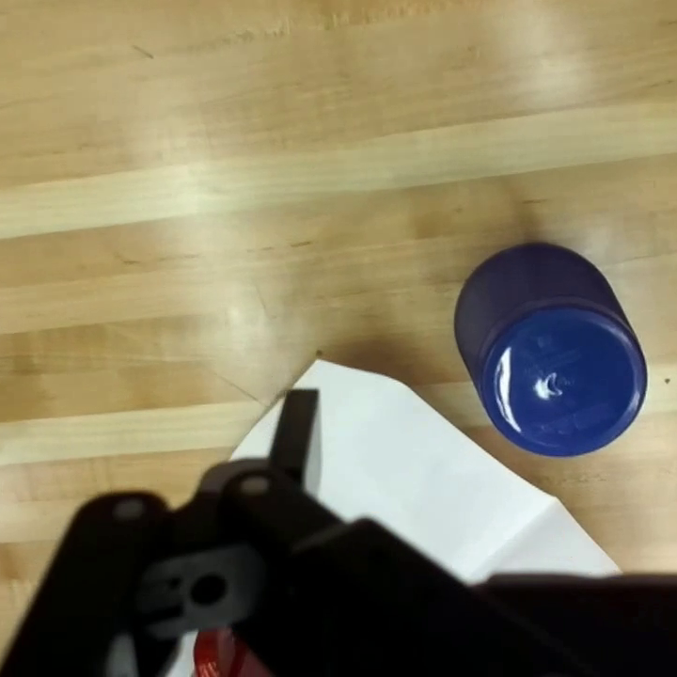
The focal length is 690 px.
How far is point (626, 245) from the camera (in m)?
0.336
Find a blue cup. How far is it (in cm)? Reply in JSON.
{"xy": [560, 375], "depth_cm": 24.2}
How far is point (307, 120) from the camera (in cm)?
33.6
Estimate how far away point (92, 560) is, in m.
0.094
